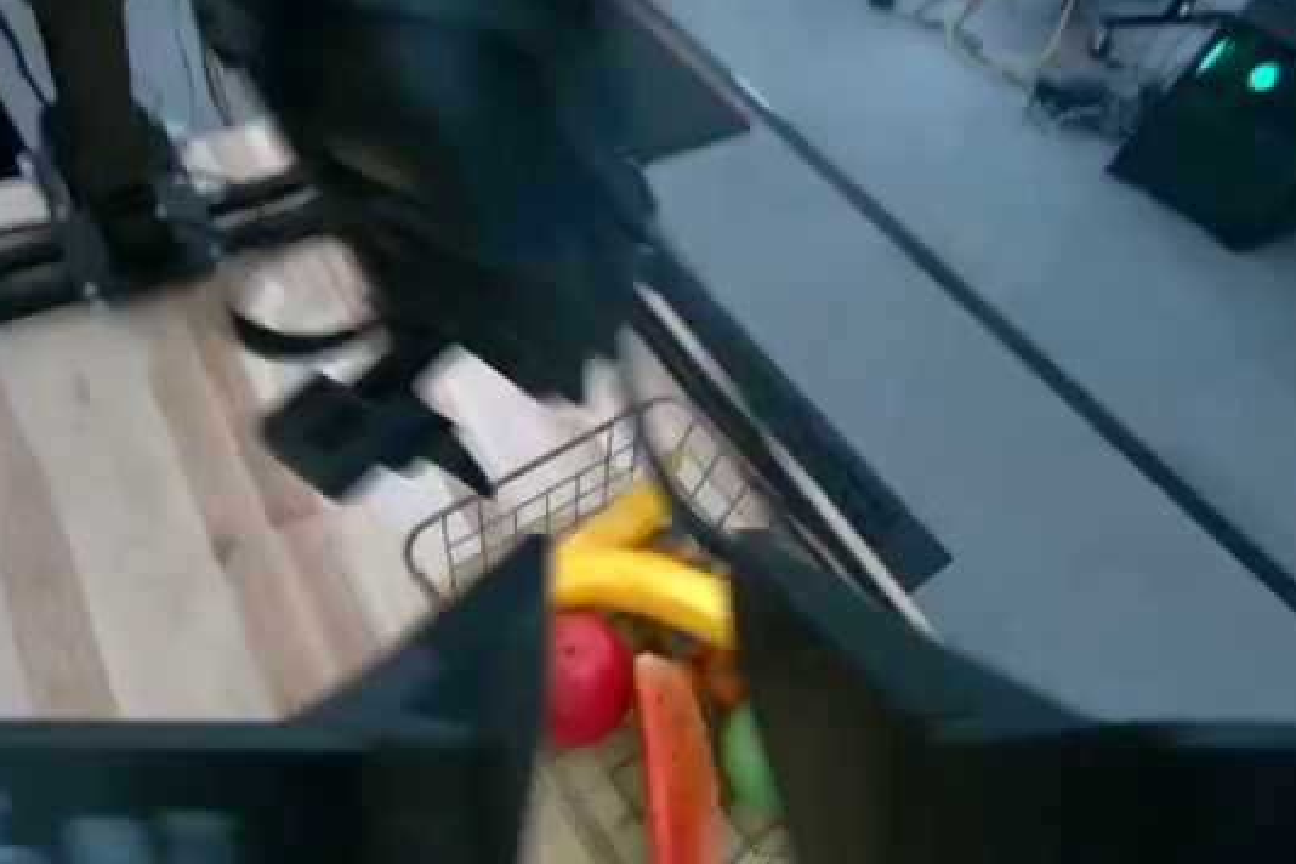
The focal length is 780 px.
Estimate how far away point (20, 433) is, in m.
0.615
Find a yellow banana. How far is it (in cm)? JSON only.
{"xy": [639, 583], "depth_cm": 52.1}
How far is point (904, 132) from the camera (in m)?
2.559
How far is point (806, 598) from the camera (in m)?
0.081
